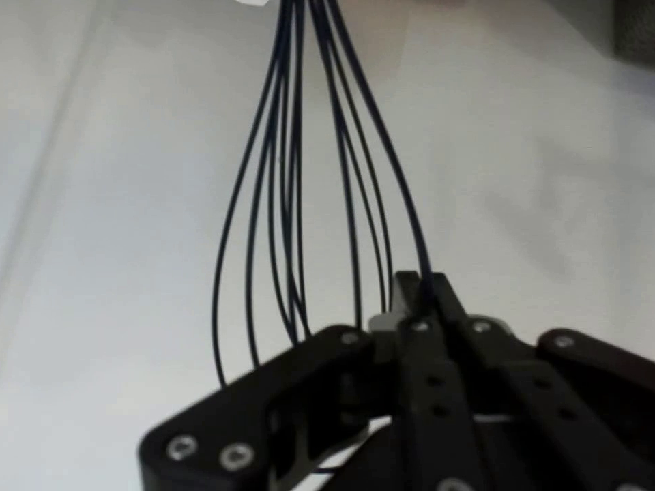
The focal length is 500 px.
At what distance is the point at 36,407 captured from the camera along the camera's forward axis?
672 millimetres

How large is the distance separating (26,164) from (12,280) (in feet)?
0.547

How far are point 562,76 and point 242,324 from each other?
0.589 metres

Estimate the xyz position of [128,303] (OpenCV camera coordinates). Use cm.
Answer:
(-27.2, 8.0, 69.1)

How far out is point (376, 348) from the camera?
125 millimetres

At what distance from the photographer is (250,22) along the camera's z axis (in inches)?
29.41

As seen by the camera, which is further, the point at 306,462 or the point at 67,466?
the point at 67,466

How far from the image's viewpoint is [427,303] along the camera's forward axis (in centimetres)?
14.2

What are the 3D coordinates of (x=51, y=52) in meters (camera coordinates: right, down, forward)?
(-0.405, -0.285, 0.745)

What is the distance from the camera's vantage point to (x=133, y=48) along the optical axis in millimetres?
747

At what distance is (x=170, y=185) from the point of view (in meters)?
0.715

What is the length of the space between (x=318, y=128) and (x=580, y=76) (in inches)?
15.63

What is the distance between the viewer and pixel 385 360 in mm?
121

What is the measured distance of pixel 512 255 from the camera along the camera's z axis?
697 millimetres

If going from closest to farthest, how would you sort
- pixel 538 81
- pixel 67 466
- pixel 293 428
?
1. pixel 293 428
2. pixel 67 466
3. pixel 538 81

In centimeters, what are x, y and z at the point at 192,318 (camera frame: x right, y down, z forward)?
(-18.3, 10.0, 68.5)

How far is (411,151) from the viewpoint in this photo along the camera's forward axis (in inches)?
28.65

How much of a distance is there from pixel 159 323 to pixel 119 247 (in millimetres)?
121

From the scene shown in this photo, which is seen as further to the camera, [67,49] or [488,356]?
[67,49]

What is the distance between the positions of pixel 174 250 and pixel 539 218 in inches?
20.27

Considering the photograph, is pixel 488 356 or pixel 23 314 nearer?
pixel 488 356

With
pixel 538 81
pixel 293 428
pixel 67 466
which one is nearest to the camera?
pixel 293 428

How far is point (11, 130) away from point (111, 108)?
145mm
